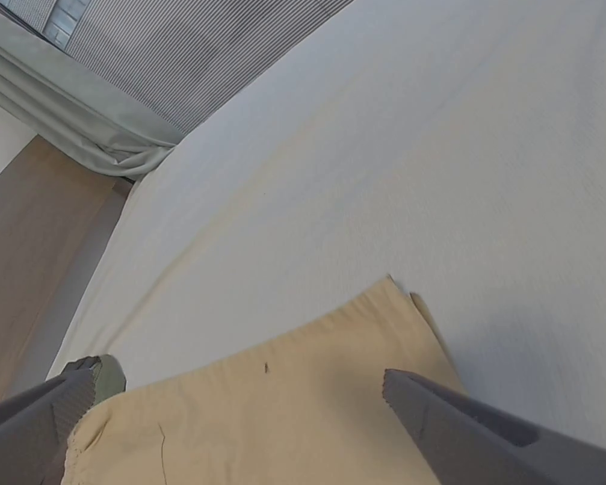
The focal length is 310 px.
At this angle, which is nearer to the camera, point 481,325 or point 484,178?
point 481,325

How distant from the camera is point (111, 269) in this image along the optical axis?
2.446ft

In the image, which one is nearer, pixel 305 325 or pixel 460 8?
pixel 305 325

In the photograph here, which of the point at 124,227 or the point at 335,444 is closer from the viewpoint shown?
the point at 335,444

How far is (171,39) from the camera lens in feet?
2.90

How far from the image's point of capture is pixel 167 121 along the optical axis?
108.2 cm

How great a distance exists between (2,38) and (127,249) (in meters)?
0.89

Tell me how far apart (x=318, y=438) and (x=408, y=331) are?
0.10 metres

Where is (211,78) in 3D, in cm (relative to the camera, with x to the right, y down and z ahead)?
(-31.6, -59.7, 101.2)

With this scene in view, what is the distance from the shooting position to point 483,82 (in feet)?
0.91

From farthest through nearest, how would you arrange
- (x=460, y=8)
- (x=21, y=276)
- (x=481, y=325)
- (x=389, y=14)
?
(x=21, y=276), (x=389, y=14), (x=460, y=8), (x=481, y=325)

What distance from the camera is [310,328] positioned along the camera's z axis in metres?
0.26

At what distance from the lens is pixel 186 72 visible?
0.98 meters

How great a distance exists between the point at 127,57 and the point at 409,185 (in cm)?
113.9

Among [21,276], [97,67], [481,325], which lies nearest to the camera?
[481,325]

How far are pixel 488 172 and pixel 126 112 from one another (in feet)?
3.79

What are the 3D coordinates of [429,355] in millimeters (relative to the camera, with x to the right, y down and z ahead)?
(81, 70, 190)

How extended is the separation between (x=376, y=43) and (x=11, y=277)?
1.13 m

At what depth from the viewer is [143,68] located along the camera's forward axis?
94.8 cm

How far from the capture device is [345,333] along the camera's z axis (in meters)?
0.23

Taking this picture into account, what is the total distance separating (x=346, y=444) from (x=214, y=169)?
1.880ft

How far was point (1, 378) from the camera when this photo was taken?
0.58 meters

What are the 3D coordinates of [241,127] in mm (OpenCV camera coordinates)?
(-136, -264, 679)
